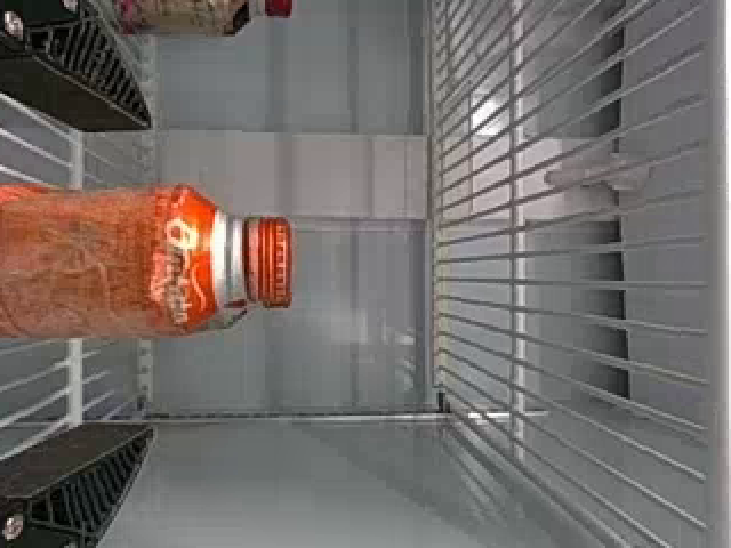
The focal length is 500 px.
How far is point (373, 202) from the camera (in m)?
0.487
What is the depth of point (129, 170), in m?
0.462
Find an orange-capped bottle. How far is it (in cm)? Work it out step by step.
Pixel: (103, 263)
Opposite edges: (118, 190), (118, 336)
Size in the image = 336 - 190 = 146 px
Actual size ≈ 5.8 cm
Depth = focal length · actual size / size in the image = 500 · 5.8 / 146 = 19.9 cm
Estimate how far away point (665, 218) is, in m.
0.444
